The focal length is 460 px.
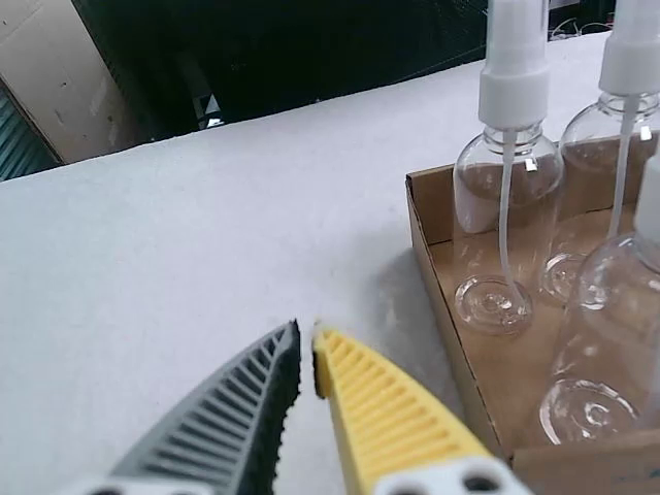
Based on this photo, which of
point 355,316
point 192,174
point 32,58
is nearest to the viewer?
point 355,316

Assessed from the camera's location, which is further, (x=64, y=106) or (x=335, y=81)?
(x=64, y=106)

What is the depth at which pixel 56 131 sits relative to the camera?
5.672ft

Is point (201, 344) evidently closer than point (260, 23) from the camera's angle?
Yes

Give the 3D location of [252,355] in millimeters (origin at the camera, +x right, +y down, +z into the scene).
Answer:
(-20, 26, 115)

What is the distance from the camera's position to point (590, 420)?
0.231 m

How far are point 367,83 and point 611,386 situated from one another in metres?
0.610

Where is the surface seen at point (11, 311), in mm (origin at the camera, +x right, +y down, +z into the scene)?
(-267, 53, 389)

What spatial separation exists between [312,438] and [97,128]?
2.057 meters

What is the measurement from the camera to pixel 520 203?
21.9 centimetres

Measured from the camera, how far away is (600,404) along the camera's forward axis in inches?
9.10

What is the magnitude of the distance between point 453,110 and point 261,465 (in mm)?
464

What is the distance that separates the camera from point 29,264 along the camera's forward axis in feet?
1.417

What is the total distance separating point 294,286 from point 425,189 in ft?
0.393

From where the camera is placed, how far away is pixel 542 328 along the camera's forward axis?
287 millimetres

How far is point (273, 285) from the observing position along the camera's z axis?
0.355m

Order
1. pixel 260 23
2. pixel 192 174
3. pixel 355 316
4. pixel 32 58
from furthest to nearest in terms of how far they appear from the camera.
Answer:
pixel 32 58 → pixel 260 23 → pixel 192 174 → pixel 355 316

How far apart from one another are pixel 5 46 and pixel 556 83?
1754 millimetres

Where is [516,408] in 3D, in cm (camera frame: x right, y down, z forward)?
(10.0, 8.8, 25.6)

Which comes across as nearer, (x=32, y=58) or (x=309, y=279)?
(x=309, y=279)

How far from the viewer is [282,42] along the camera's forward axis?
0.694 meters

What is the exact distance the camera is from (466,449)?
85 millimetres

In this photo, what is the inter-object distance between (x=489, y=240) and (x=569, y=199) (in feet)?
0.227
